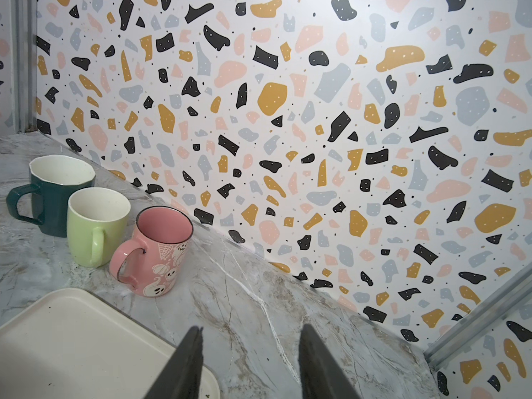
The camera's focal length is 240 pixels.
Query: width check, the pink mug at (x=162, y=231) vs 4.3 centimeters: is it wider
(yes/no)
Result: Yes
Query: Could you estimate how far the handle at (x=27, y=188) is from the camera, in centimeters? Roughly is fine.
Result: 34 centimeters
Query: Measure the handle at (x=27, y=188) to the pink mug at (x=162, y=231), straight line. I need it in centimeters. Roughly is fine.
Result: 19 centimeters
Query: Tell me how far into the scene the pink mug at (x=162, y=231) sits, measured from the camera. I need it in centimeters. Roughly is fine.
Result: 41 centimeters
